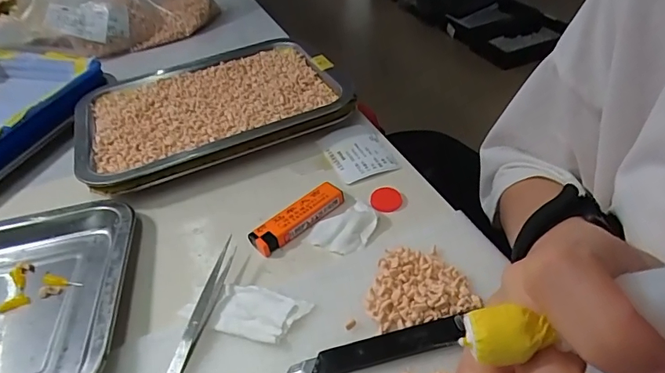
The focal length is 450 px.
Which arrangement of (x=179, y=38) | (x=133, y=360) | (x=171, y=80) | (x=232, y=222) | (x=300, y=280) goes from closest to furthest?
(x=133, y=360) < (x=300, y=280) < (x=232, y=222) < (x=171, y=80) < (x=179, y=38)

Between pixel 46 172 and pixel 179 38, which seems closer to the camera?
pixel 46 172

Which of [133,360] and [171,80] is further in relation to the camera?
[171,80]

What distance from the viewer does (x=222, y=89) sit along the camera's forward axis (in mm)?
469

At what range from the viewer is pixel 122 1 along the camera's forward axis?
61.8 centimetres

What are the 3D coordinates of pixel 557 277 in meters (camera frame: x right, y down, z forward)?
(0.057, 0.023, 0.112)

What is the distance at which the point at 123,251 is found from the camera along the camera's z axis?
1.055ft

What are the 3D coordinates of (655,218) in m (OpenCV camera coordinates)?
(0.155, 0.015, 0.214)

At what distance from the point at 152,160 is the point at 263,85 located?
0.146 m

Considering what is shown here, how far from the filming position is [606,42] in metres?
0.252

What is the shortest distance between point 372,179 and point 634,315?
28.0cm

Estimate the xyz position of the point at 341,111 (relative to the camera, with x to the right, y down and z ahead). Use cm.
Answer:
(0.9, -7.1, 42.0)

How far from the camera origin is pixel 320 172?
39.9cm

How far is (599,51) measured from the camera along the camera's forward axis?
0.258 meters

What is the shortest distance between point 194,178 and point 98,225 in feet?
0.275

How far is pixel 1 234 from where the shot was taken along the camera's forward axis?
0.357m

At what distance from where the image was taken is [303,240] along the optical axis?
13.29 inches

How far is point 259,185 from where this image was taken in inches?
15.64

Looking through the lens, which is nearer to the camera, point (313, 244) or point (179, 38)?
point (313, 244)

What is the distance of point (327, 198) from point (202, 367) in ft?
0.499

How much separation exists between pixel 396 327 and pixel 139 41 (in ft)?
1.811

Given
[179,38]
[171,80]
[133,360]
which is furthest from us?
[179,38]

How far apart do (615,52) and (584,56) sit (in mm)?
21
